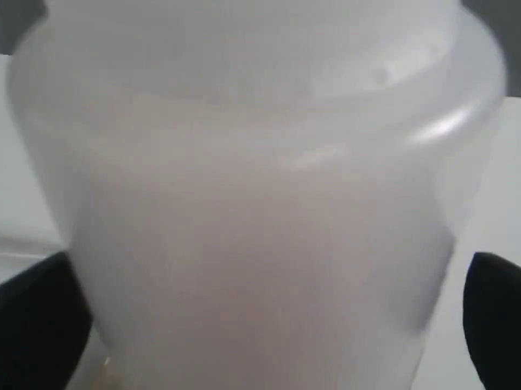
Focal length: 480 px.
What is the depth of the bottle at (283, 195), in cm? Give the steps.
Physical span ≈ 22.5 cm
Edge pixels: (44, 195), (474, 195)
Span in the image = 474 - 44 = 430 px
Distance = focal length × physical span / span in the image = 480 × 22.5 / 430 = 25.1 cm
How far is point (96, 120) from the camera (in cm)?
28.4
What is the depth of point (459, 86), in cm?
35.4
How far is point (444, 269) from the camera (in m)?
0.222
